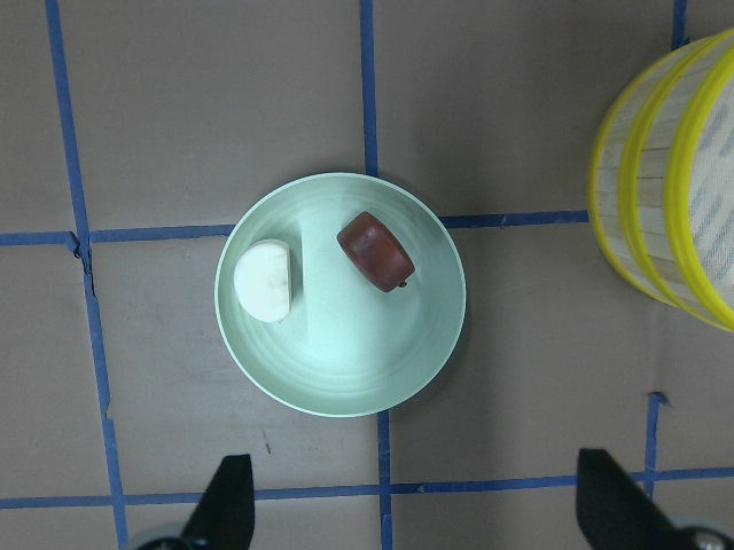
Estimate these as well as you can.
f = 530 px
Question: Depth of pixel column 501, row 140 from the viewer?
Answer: The range from the camera to pixel column 501, row 140 is 16.8 inches.

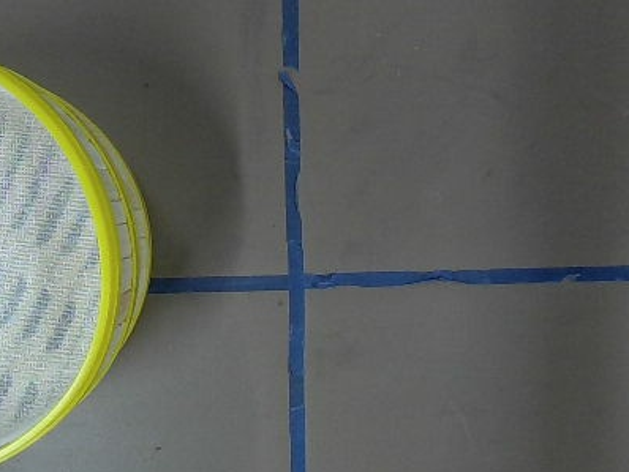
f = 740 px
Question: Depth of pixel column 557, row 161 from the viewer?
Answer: The range from the camera to pixel column 557, row 161 is 19.1 inches.

